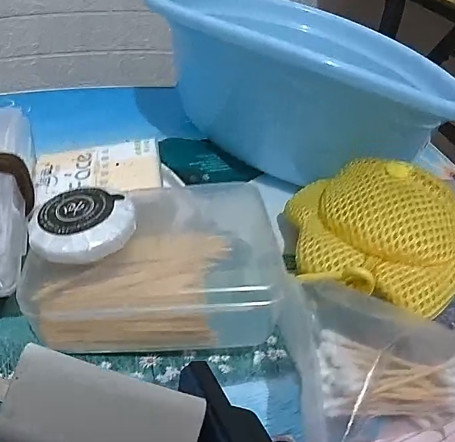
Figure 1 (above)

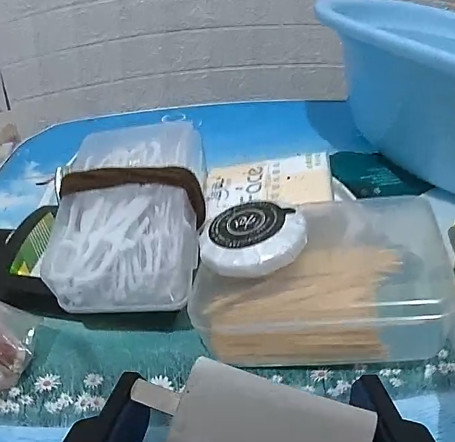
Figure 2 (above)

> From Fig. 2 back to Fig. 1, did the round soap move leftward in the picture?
yes
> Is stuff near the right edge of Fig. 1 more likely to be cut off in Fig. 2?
yes
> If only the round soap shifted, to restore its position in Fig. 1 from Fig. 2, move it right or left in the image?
left
